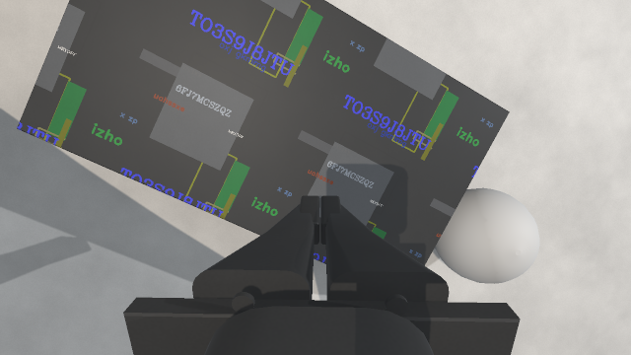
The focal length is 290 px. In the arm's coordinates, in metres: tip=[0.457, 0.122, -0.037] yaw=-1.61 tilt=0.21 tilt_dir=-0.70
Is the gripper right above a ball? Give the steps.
Ball: pixel (489, 238)
Spot straight below the gripper: (314, 194)
Offset right in the picture ~ 0.107 m
Offset up in the picture ~ -0.027 m
Picture right, in the arm's axes = (cos(yaw), sin(yaw)) = (cos(-1.61), sin(-1.61)) = (-0.039, -0.999)
Picture up, in the arm's axes = (-sin(yaw), cos(yaw)) = (0.999, -0.039)
Move = offset right * picture right + offset up * picture up = 0.107 * (-0.039, -0.999) + (-0.027) * (0.999, -0.039) = (-0.031, -0.106) m
New position = tip + move = (0.457, 0.122) + (-0.031, -0.106) = (0.426, 0.016) m
Distance to move = sqrt((-0.031)**2 + (-0.106)**2) = 0.110 m
Lined up (within 0.02 m)? 0.110 >= 0.02, so no
